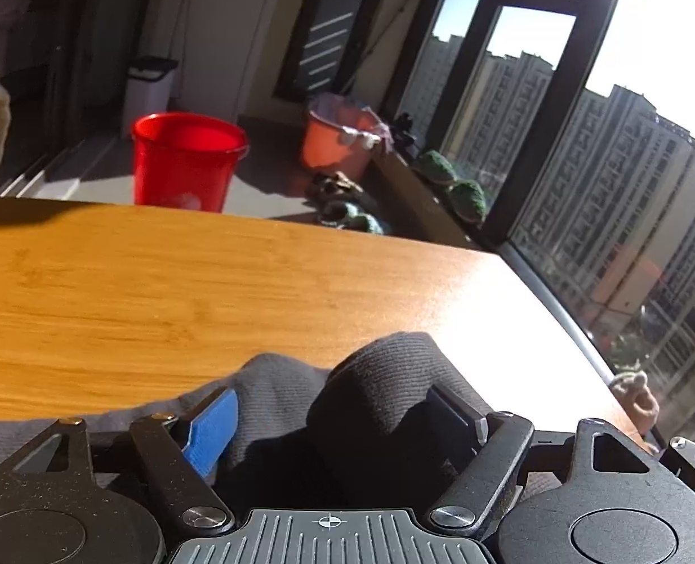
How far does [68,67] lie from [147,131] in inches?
16.55

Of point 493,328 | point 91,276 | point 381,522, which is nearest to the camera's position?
point 381,522

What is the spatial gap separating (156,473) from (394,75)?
273.8 centimetres

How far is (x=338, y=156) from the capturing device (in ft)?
6.355

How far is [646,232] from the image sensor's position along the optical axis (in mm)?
1033

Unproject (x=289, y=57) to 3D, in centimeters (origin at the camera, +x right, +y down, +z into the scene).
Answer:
(-32.6, -131.2, 217.3)

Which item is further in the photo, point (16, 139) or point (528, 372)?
point (16, 139)

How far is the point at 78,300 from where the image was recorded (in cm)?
21.6

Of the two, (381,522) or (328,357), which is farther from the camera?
(328,357)

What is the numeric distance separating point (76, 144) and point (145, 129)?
1.830ft

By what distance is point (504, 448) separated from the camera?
3.20 inches

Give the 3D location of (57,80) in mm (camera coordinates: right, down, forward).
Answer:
(-923, -657, 985)

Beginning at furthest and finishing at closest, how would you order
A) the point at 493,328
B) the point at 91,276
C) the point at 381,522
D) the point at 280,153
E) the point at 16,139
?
the point at 280,153 > the point at 16,139 > the point at 493,328 > the point at 91,276 > the point at 381,522

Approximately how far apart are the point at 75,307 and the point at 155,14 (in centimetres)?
222.2

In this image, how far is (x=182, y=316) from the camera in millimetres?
240

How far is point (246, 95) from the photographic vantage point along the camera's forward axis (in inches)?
87.55

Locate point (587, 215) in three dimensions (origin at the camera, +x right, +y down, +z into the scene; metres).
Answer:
(0.795, -0.221, 1.209)

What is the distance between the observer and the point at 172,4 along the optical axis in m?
1.694

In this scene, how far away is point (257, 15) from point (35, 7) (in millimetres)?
1197

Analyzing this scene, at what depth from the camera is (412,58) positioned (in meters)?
2.293

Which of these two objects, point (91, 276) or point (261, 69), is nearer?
point (91, 276)

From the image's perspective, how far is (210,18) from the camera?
182.6 centimetres

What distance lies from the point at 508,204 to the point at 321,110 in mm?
1191
